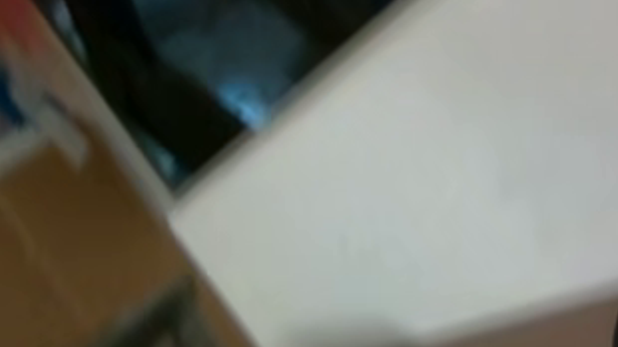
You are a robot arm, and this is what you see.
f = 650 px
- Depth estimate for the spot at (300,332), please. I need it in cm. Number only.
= 107.0
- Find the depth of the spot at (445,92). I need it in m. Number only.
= 0.717
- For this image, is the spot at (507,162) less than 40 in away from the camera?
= yes
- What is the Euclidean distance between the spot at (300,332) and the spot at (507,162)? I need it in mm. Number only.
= 501
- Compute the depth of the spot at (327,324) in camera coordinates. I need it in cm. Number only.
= 101.8
